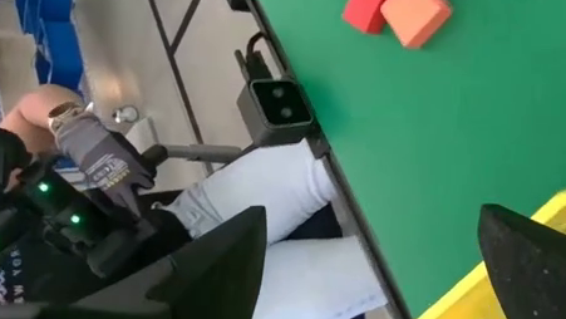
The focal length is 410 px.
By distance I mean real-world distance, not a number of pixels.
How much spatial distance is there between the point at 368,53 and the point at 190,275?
0.770 feet

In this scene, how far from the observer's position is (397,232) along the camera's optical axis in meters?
0.269

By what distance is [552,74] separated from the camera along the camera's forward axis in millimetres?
181

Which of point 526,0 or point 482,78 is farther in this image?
point 482,78

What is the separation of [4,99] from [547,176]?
3580mm

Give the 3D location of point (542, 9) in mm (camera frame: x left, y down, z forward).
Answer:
(-126, -73, 181)

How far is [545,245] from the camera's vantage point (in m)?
0.073

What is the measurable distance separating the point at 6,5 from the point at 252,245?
4161 millimetres

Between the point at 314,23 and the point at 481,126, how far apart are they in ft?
0.511

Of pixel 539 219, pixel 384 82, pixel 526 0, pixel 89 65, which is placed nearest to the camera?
pixel 539 219

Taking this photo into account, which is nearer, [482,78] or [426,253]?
[482,78]

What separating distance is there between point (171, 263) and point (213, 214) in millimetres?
758

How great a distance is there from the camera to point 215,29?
80.19 inches

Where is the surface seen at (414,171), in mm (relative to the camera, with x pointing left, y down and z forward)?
(-85, 8, 253)

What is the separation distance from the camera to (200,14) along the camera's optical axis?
2.155 metres

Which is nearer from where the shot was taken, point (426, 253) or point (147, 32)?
point (426, 253)

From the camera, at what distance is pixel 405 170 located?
25.9cm

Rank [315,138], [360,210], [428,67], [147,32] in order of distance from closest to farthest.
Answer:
[428,67] < [360,210] < [315,138] < [147,32]

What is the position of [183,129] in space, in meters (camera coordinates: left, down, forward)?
(0.574, -0.175, 2.476)

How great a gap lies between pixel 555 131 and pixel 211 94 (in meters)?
2.050

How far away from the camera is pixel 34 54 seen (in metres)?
3.416

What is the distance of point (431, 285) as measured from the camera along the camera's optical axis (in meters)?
0.252

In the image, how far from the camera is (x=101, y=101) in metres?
3.318
